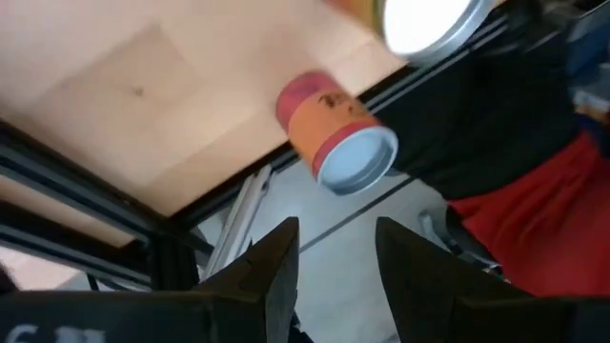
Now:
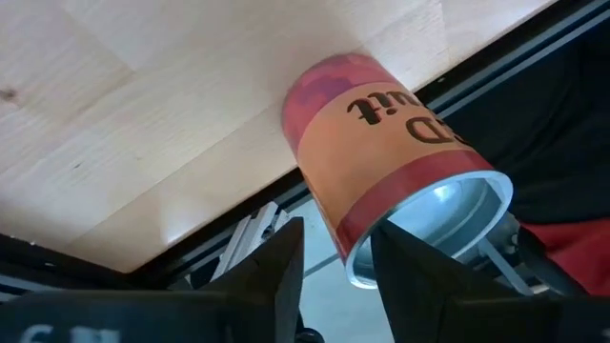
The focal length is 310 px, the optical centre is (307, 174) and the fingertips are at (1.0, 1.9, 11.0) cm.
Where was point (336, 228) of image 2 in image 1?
[312, 160]
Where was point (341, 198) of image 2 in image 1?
[316, 142]
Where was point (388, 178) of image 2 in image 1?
[337, 132]
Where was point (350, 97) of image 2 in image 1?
[319, 95]
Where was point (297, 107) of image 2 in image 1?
[289, 99]
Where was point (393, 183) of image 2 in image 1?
[339, 133]
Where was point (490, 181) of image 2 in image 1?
[386, 137]
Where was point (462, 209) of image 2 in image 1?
[375, 157]
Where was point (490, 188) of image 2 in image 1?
[387, 142]
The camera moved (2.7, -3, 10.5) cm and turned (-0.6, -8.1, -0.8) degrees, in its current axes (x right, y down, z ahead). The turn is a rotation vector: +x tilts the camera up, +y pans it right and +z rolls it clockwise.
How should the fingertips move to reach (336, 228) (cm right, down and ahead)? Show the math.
Same point in image 1: (312, 160)
Lens distortion: small
Corrected for the turn = (312, 160) rotated by (0.6, 8.1, 0.8) degrees = (356, 157)
Disparity in y = 157 - 228 = -71 px
Pixels from centre = 157 - 174 = -17 px
Depth = (focal length * move down - pixels from centre * move ahead) / disparity = (310 * (-3) - (-17) * 10.5) / (-71) = (-930 - (-178.5)) / (-71) = -751.5 / (-71) = 10.6 cm
Right of the camera = (x - centre x) * depth / focal length = (336 - 307) * 10.6 / 310 = 1.0 cm
Down from the camera = (y - centre y) * depth / focal length = (228 - 174) * 10.6 / 310 = 1.8 cm
From the fingertips = (right, down, depth) - fingertips = (1.0, 1.8, 10.6) - (1.0, 1.9, 11.0) = (0.0, -0.1, -0.4) cm
Is that point where the fingertips would close? yes
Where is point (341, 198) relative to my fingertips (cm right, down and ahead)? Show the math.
Same point in image 1: (316, 142)
Lens distortion: small
Corrected for the turn = (316, 142) rotated by (0.6, 8.1, 0.8) degrees = (361, 139)
Disparity in y = 139 - 198 = -59 px
Pixels from centre = 139 - 174 = -35 px
Depth = (focal length * move down - pixels from centre * move ahead) / disparity = (310 * (-3) - (-35) * 10.5) / (-59) = (-930 - (-367.5)) / (-59) = -562.5 / (-59) = 9.5 cm
Right of the camera = (x - centre x) * depth / focal length = (341 - 307) * 9.5 / 310 = 1.0 cm
Down from the camera = (y - centre y) * depth / focal length = (198 - 174) * 9.5 / 310 = 0.7 cm
From the fingertips = (right, down, depth) - fingertips = (1.0, 0.7, 9.5) - (1.0, 1.9, 11.0) = (0.0, -1.2, -1.5) cm
Is that point where the fingertips would close? maybe
